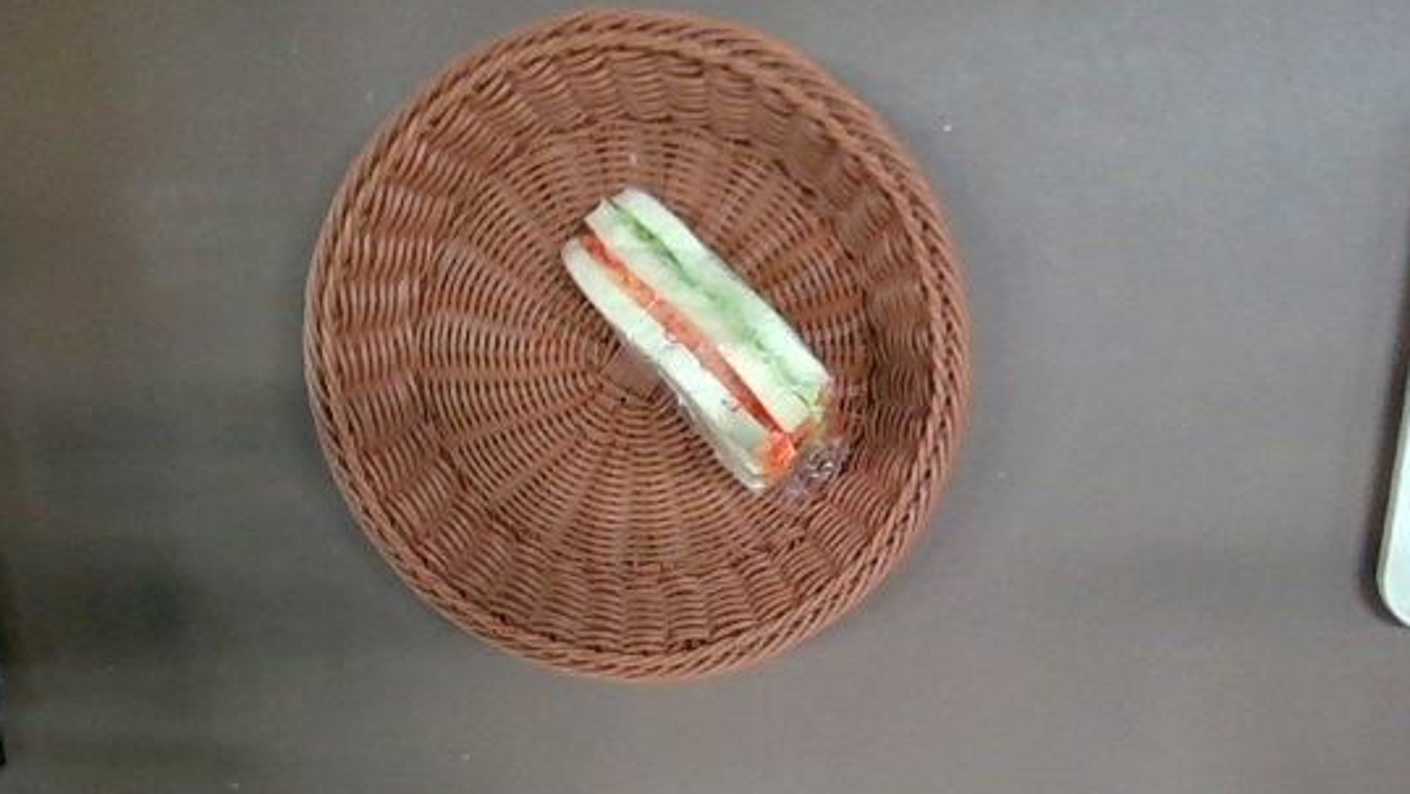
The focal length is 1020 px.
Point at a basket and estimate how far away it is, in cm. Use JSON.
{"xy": [486, 562], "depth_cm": 50.0}
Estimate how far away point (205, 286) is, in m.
0.492
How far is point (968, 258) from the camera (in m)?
0.482
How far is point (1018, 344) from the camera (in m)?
0.494
